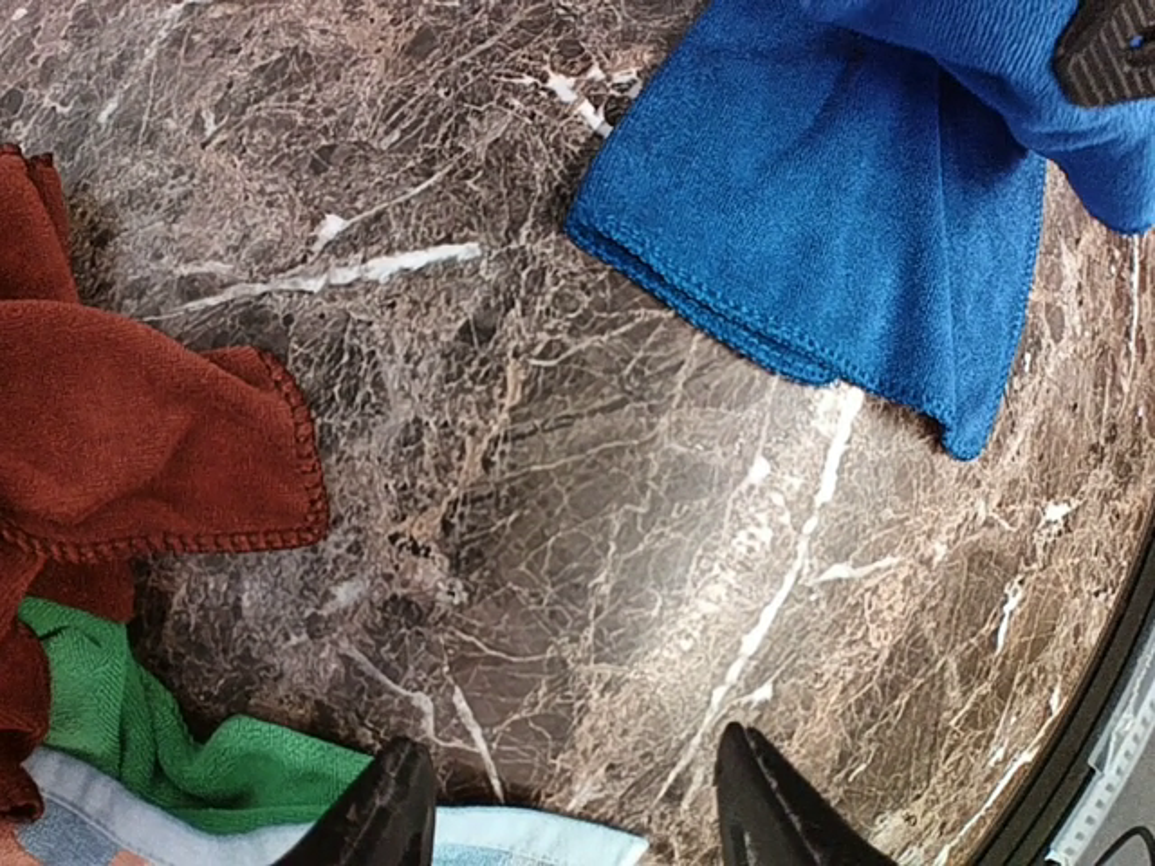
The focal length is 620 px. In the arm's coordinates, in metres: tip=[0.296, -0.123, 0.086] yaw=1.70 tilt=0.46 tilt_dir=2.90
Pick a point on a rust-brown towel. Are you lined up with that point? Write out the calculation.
Rust-brown towel: at (147, 446)
Spot straight below the gripper: (527, 633)
Offset right in the image ≈ -0.097 m
Offset up in the image ≈ 0.053 m
Image right, in the arm's axes = (cos(yaw), sin(yaw)) = (cos(1.70), sin(1.70)) = (-0.129, 0.992)
Image up, in the arm's axes = (-sin(yaw), cos(yaw)) = (-0.992, -0.129)
Move = offset right · image right + offset up · image up = -0.097 · (-0.129, 0.992) + 0.053 · (-0.992, -0.129) = (-0.040, -0.103) m
Goal = tip + move = (0.296, -0.123) + (-0.040, -0.103) = (0.256, -0.226) m
Length of the move = √((-0.040)² + (-0.103)²) = 0.110 m
Lined up (within 0.02 m)? 0.110 ≥ 0.02, so no
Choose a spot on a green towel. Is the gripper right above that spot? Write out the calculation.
Green towel: at (258, 774)
Spot straight below the gripper: (527, 633)
Offset right in the image ≈ -0.079 m
Offset up in the image ≈ -0.039 m
Image right, in the arm's axes = (cos(yaw), sin(yaw)) = (cos(1.70), sin(1.70)) = (-0.129, 0.992)
Image up, in the arm's axes = (-sin(yaw), cos(yaw)) = (-0.992, -0.129)
Move = offset right · image right + offset up · image up = -0.079 · (-0.129, 0.992) + (-0.039) · (-0.992, -0.129) = (0.049, -0.073) m
Goal = tip + move = (0.296, -0.123) + (0.049, -0.073) = (0.345, -0.196) m
Length of the move = √(0.049² + (-0.073)²) = 0.088 m
Lined up (within 0.02 m)? 0.088 ≥ 0.02, so no
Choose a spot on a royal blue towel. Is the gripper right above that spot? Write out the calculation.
Royal blue towel: at (803, 184)
Spot straight below the gripper: (527, 633)
Offset right in the image ≈ 0.087 m
Offset up in the image ≈ 0.132 m
Image right, in the arm's axes = (cos(yaw), sin(yaw)) = (cos(1.70), sin(1.70)) = (-0.129, 0.992)
Image up, in the arm's axes = (-sin(yaw), cos(yaw)) = (-0.992, -0.129)
Move = offset right · image right + offset up · image up = 0.087 · (-0.129, 0.992) + 0.132 · (-0.992, -0.129) = (-0.142, 0.069) m
Goal = tip + move = (0.296, -0.123) + (-0.142, 0.069) = (0.154, -0.054) m
Length of the move = √((-0.142)² + 0.069²) = 0.158 m
Lined up (within 0.02 m)? 0.158 ≥ 0.02, so no
